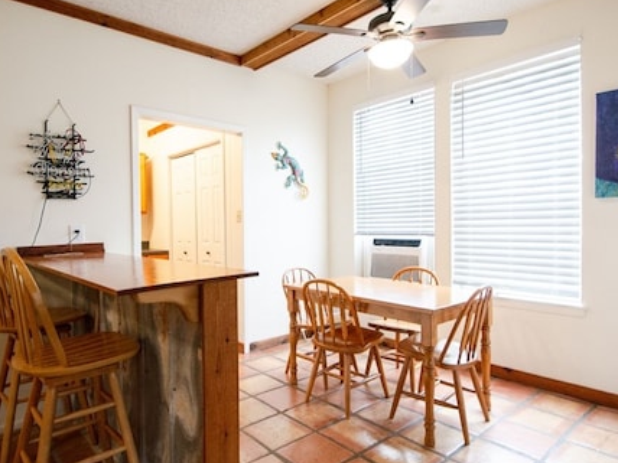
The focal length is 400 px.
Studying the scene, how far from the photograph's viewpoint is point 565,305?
2871 mm

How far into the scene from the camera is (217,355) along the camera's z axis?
4.60 feet

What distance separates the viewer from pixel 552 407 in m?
2.70

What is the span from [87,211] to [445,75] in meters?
3.08

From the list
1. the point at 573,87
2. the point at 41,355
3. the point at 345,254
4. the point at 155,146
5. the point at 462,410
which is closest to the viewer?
the point at 41,355

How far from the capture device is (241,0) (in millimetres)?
2706

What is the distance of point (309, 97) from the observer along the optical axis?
14.3 ft

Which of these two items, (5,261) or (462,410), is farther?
(462,410)

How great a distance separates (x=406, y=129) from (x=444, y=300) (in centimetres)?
200

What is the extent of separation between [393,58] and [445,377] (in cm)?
240

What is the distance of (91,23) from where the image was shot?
2.77 meters

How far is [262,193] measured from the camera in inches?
154

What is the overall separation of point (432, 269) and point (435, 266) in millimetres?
85

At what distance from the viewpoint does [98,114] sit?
2.82 metres

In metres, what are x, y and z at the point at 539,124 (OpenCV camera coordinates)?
(1.69, -0.79, 2.99)

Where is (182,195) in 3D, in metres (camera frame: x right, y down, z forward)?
(-1.53, -0.44, 4.76)

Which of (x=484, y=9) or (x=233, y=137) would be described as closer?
(x=484, y=9)

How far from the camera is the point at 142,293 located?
49.3 inches

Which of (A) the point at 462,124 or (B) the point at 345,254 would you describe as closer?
(A) the point at 462,124

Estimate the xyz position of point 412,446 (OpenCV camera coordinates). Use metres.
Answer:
(0.56, 1.17, 2.22)

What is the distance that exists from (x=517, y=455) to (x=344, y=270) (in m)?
2.52

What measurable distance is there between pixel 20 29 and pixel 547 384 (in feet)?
14.2

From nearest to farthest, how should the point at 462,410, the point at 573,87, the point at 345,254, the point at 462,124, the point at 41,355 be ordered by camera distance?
1. the point at 41,355
2. the point at 462,410
3. the point at 573,87
4. the point at 462,124
5. the point at 345,254
